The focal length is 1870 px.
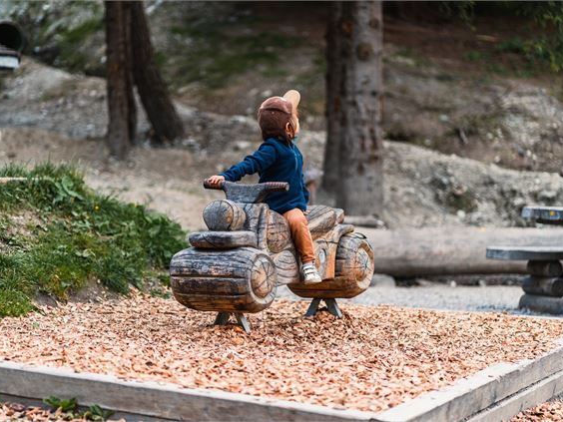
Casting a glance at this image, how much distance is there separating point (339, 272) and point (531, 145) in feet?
63.0

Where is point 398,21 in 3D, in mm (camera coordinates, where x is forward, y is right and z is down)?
(43675, 2734, -4420)

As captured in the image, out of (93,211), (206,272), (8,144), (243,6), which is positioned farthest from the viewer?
(243,6)

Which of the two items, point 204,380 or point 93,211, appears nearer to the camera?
point 204,380

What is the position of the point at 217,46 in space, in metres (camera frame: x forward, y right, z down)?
(41.46, -1.42, -3.64)

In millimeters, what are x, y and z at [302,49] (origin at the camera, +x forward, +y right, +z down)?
(39853, 456, -3440)

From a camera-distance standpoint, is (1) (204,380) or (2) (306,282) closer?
(1) (204,380)

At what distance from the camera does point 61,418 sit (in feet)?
31.7

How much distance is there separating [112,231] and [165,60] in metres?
24.7

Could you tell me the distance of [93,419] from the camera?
378 inches

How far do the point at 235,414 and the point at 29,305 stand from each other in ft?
17.7

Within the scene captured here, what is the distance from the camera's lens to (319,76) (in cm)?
3750

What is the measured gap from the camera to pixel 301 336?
43.2 ft

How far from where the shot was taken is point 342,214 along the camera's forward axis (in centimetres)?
1471

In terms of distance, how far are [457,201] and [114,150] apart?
5.90 m

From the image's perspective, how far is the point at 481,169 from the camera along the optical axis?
31.1 metres

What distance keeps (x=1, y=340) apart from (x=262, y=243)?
73.7 inches

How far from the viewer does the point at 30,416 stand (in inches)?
387

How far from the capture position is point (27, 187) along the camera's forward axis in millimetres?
16924

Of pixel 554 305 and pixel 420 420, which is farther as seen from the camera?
pixel 554 305

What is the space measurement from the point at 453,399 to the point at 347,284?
4.91 metres

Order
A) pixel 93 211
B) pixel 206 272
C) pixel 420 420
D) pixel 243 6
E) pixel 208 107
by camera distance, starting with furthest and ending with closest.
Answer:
pixel 243 6 → pixel 208 107 → pixel 93 211 → pixel 206 272 → pixel 420 420

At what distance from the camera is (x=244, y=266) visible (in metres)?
12.0
